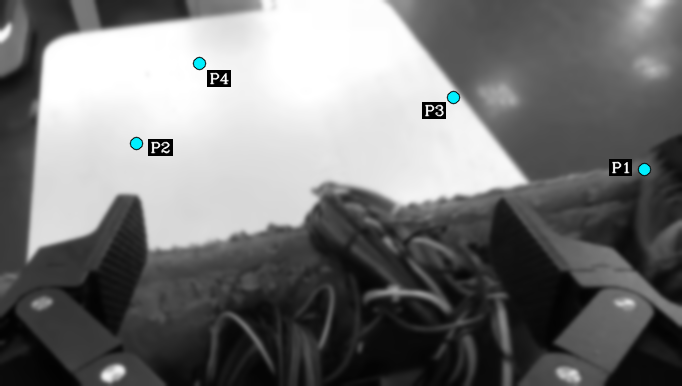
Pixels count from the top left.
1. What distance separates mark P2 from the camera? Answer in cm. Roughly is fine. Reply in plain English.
I'd say 66 centimeters.
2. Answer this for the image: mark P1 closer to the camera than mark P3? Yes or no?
yes
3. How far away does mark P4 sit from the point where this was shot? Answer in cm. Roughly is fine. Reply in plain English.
Estimated at 78 centimeters.
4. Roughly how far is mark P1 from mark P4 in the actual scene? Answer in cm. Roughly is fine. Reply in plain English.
It's about 64 centimeters.
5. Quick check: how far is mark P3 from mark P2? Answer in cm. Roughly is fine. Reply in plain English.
Around 44 centimeters.
